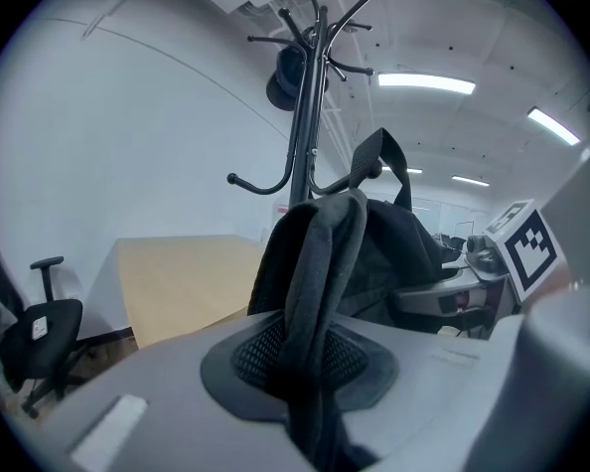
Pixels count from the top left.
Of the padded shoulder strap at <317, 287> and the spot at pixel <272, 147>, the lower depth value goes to the padded shoulder strap at <317, 287>.
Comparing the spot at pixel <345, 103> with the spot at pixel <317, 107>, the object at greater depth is the spot at pixel <345, 103>.
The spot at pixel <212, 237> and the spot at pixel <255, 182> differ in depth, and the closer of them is the spot at pixel <212, 237>.
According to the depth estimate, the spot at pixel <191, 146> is 907 mm from the camera.
